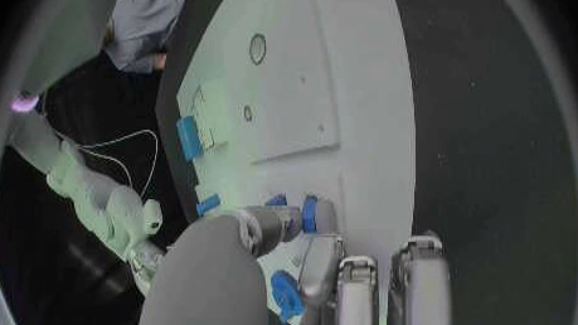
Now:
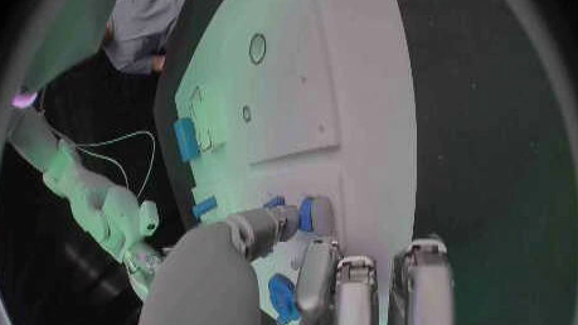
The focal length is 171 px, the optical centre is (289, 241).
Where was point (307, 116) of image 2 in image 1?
[307, 116]
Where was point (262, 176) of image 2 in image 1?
[264, 175]
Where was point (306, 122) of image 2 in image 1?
[306, 122]
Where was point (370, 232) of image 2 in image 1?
[370, 230]
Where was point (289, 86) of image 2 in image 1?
[288, 86]
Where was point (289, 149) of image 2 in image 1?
[289, 148]
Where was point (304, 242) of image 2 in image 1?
[306, 240]
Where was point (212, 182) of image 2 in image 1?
[214, 180]
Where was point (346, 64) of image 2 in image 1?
[346, 64]
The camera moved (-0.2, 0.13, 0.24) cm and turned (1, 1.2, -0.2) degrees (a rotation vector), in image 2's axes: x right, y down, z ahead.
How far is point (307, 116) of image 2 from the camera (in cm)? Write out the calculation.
Match in image 1: (307, 116)
Lens distortion: too large to triangulate
Depth ≈ 10.8 cm
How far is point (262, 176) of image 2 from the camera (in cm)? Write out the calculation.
Match in image 1: (264, 175)
Lens distortion: too large to triangulate
Depth ≈ 17.2 cm
